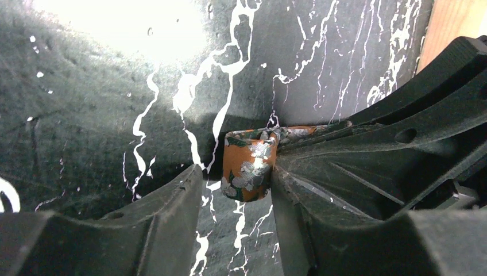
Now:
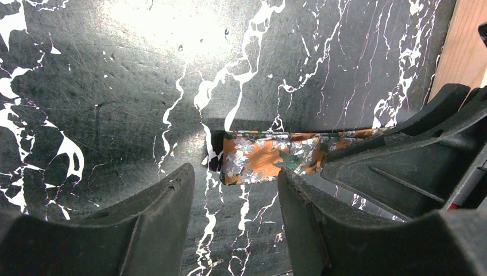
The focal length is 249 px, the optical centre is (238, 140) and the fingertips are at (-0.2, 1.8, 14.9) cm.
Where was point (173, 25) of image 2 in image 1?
[137, 1]
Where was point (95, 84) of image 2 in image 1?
[24, 87]
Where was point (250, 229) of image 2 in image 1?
[247, 245]
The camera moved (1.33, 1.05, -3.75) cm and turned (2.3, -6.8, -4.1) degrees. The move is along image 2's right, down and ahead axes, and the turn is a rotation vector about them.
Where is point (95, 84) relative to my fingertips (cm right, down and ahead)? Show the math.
In image 1: (24, 87)
Lens distortion: small
Corrected for the turn = (24, 87) rotated by (-2.3, 6.8, 4.1) degrees = (76, 89)
Disparity in x = 76 - 95 = -19 px
Pixels from centre = 76 - 238 = -162 px
Depth = (focal length * move right - pixels from centre * move ahead) / disparity = (249 * 1.33 - (-162) * (-3.75)) / (-19) = (331.17 - 607.5) / (-19) = -276.33 / (-19) = 14.5 cm
Right of the camera = (x - centre x) * depth / focal length = (95 - 238) * 14.5 / 249 = -8.3 cm
Down from the camera = (y - centre y) * depth / focal length = (84 - 140) * 14.5 / 249 = -3.3 cm
Offset = (right, down, depth) - fingertips = (-8.3, -3.3, 14.5) - (-0.2, 1.8, 14.9) = (-8.1, -5.1, -0.4) cm
Is that point where the fingertips would close? no
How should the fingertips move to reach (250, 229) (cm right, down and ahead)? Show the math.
In image 1: (247, 245)
Lens distortion: small
Corrected for the turn = (247, 245) rotated by (-2.3, 6.8, 4.1) degrees = (269, 260)
Disparity in y = 260 - 229 = 31 px
Pixels from centre = 260 - 140 = 120 px
Depth = (focal length * move down - pixels from centre * move ahead) / disparity = (249 * 1.05 - 120 * (-3.75)) / 31 = (261.45 - (-450)) / 31 = 711.45 / 31 = 23.0 cm
Right of the camera = (x - centre x) * depth / focal length = (250 - 238) * 23.0 / 249 = 1.1 cm
Down from the camera = (y - centre y) * depth / focal length = (229 - 140) * 23.0 / 249 = 8.2 cm
Offset = (right, down, depth) - fingertips = (1.1, 8.2, 23.0) - (-0.2, 1.8, 14.9) = (1.3, 6.4, 8.1) cm
Is that point where the fingertips would close? no
